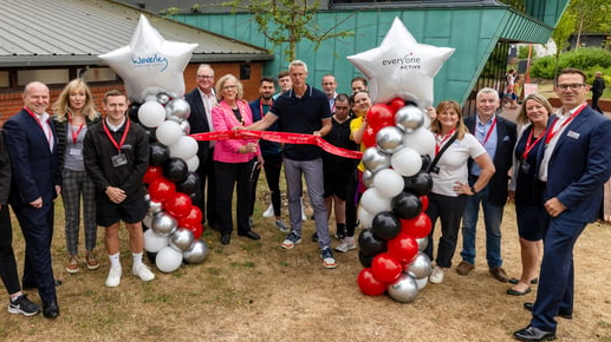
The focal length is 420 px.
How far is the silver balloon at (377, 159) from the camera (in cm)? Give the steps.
Endpoints: (361, 159), (389, 159)
Physical size ≈ 25.5 cm
Apparent size = 389 - 361 = 28 px
Distance = focal length × physical size / apparent size = 420 × 25.5 / 28 = 382.5 cm
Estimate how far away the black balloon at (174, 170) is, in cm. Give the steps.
Endpoints: (162, 170), (188, 170)
Physical size ≈ 26.8 cm
Apparent size = 188 - 162 = 26 px
Distance = focal length × physical size / apparent size = 420 × 26.8 / 26 = 432.9 cm
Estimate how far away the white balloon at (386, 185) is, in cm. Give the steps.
Endpoints: (372, 183), (404, 183)
Physical size ≈ 29.1 cm
Apparent size = 404 - 372 = 32 px
Distance = focal length × physical size / apparent size = 420 × 29.1 / 32 = 381.9 cm
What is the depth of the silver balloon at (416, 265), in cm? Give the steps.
Endpoints: (426, 254), (407, 274)
Physical size ≈ 25.6 cm
Apparent size = √((426 - 407)² + (274 - 254)²) = 28 px
Distance = focal length × physical size / apparent size = 420 × 25.6 / 28 = 384.0 cm
